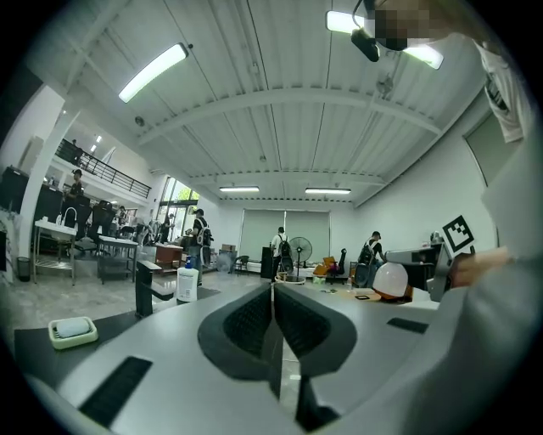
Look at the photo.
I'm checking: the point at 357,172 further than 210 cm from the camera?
yes
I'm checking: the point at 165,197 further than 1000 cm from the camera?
no
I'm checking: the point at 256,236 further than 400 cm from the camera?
yes
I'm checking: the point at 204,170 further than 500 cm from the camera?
no
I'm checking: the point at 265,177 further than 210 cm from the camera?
yes
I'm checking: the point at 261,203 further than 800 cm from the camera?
no
